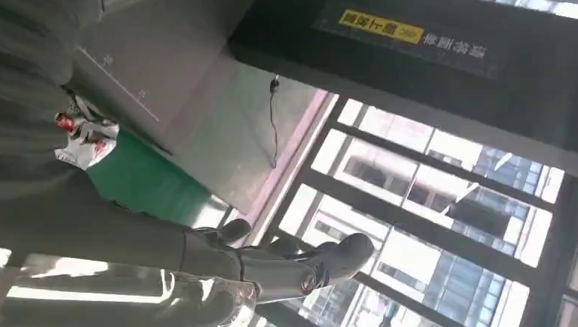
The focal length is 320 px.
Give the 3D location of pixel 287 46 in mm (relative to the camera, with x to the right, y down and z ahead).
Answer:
(-2, -137, 375)

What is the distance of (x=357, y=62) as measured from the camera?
1.136 feet

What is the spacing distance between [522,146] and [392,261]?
2697 millimetres

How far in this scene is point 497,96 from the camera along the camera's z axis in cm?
30.0

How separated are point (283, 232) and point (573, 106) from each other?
9.320ft

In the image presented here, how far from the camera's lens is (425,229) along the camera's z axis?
278.9 centimetres

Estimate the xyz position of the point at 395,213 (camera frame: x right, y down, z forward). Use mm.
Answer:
(965, 456, 2918)

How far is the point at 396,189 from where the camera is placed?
118.97 inches

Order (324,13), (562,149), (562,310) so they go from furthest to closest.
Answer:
(562,310), (324,13), (562,149)

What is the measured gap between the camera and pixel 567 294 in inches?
87.50

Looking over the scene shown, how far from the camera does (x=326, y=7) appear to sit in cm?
38.3

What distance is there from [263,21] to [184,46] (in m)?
0.111

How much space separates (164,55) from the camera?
0.320m

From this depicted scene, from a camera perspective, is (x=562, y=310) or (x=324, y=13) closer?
(x=324, y=13)

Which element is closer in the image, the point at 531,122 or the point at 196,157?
the point at 531,122

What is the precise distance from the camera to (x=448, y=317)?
247.4 cm

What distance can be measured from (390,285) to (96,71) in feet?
9.248

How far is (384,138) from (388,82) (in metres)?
3.061

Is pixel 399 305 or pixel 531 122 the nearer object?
pixel 531 122

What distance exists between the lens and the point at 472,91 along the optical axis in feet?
1.006

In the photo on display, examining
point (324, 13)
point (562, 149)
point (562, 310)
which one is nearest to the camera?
point (562, 149)

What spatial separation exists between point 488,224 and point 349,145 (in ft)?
4.646

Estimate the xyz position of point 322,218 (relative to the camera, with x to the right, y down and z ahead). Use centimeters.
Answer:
(31.4, 52.0, 302.5)
